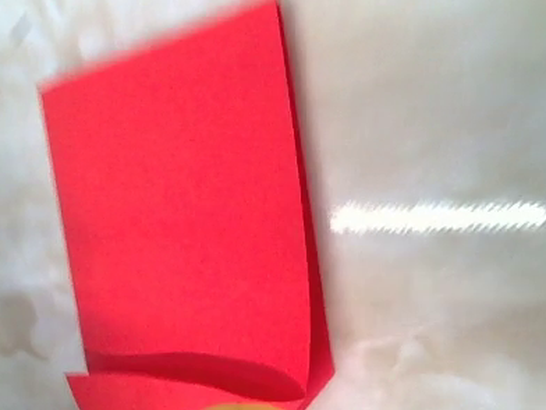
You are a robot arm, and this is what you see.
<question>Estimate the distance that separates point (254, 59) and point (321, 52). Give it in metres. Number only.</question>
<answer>0.02</answer>
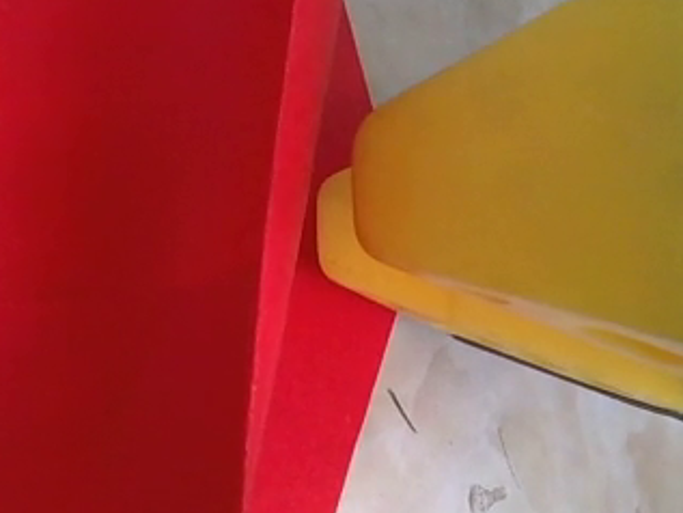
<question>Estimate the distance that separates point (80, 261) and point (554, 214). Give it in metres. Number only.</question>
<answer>0.06</answer>
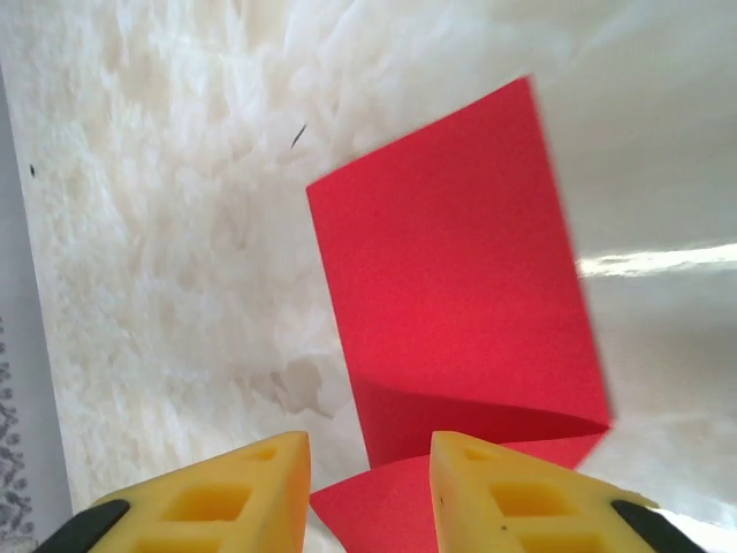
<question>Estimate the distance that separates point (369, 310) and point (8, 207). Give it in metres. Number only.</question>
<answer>0.58</answer>
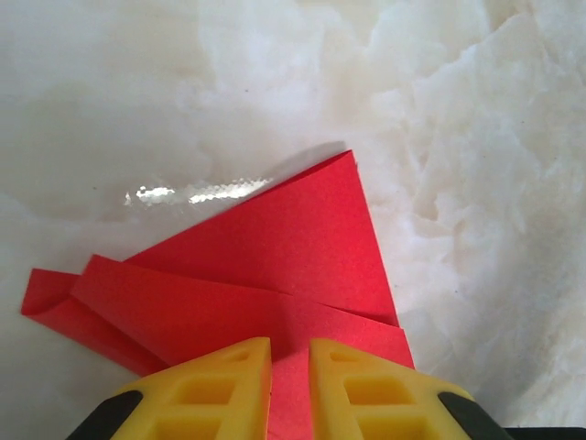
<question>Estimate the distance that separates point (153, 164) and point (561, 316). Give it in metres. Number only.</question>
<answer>0.24</answer>
